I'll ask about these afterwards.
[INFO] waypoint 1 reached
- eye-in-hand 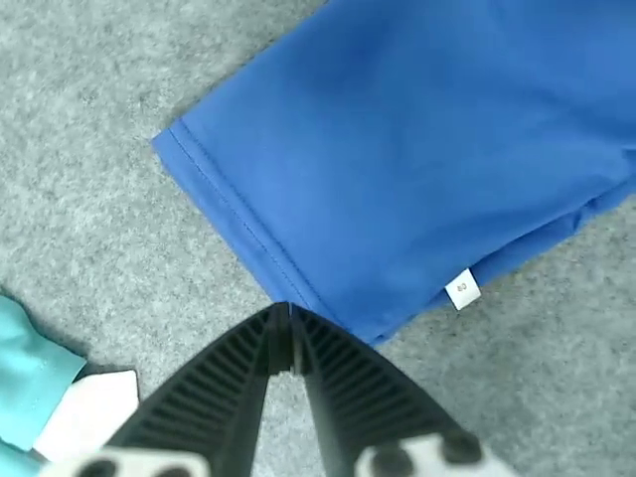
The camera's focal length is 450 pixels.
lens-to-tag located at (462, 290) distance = 0.228 m
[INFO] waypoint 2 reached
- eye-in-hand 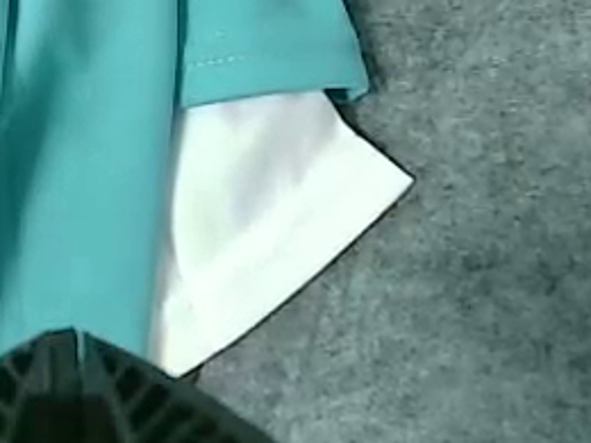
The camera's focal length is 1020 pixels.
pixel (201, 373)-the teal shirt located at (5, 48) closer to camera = The teal shirt located at (5, 48)
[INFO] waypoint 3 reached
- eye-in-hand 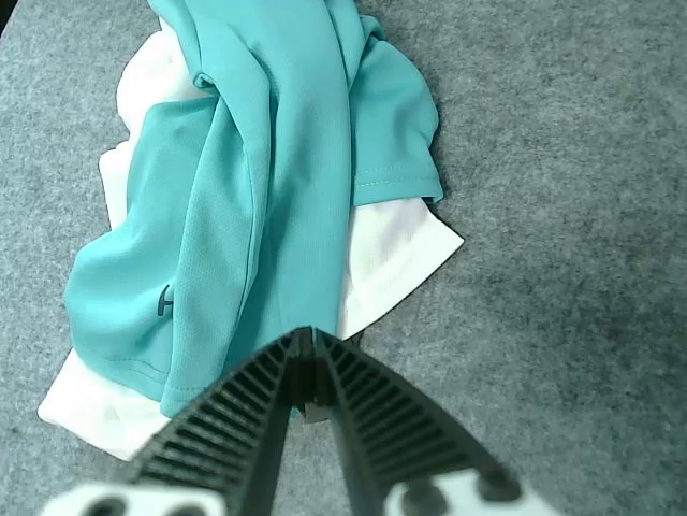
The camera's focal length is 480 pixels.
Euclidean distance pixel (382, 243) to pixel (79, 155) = 0.231 m
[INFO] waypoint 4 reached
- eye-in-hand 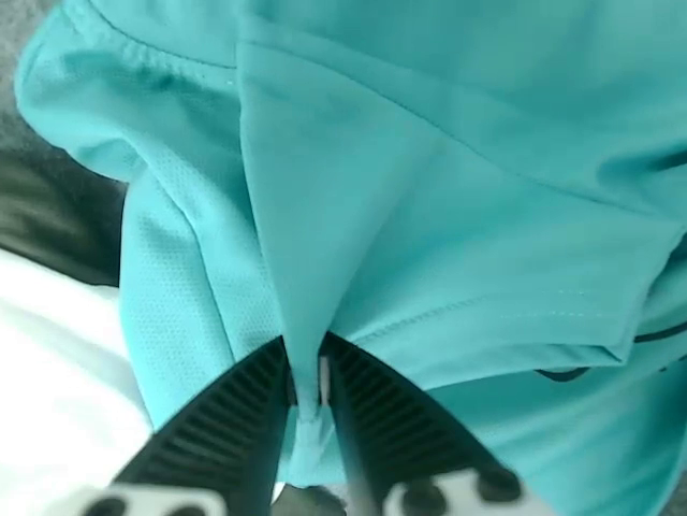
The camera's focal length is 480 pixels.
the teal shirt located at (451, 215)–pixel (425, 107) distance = 0.034 m
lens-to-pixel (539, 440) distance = 0.178 m
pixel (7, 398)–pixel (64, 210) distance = 0.058 m
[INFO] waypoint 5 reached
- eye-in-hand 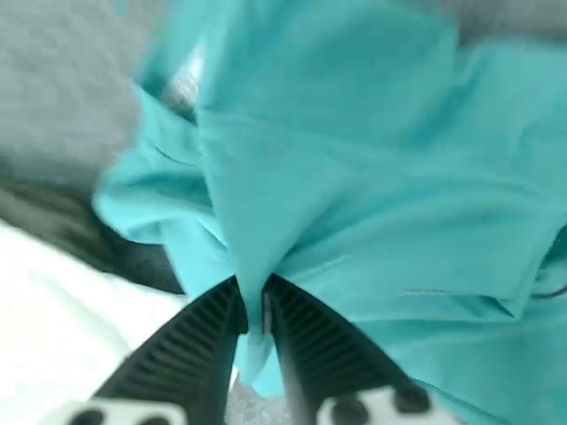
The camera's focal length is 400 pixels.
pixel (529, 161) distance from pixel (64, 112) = 0.210 m
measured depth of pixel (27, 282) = 0.180 m
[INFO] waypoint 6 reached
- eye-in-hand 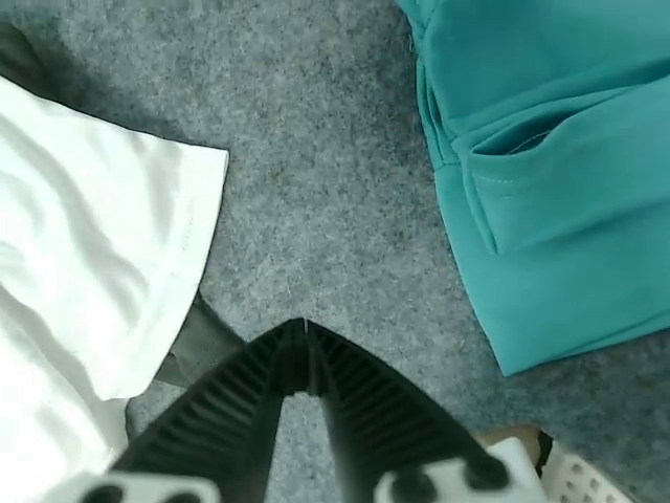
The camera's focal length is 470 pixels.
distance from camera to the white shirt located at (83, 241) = 0.213 m
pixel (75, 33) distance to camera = 0.226 m
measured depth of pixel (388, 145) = 0.218 m
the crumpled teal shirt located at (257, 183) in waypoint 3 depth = 0.222 m
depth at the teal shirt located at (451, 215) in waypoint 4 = 0.150 m
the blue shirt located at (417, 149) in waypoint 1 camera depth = 0.215 m
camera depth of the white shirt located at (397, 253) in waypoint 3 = 0.254 m
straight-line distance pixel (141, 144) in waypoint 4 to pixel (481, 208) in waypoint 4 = 0.100 m
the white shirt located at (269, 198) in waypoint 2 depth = 0.258 m
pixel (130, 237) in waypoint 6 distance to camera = 0.219 m
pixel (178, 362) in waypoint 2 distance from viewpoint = 0.257 m
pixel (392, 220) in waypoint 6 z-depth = 0.224 m
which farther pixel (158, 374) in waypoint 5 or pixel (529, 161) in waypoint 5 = Pixel (529, 161) in waypoint 5
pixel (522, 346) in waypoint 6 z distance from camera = 0.221 m
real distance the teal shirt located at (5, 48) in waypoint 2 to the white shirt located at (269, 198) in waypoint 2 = 0.076 m
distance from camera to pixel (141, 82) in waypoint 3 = 0.273 m
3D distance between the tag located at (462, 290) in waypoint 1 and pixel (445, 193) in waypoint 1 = 0.051 m
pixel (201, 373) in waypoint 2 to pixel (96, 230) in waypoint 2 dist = 0.050 m
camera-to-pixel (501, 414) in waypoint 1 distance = 0.243 m
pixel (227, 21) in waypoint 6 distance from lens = 0.216 m
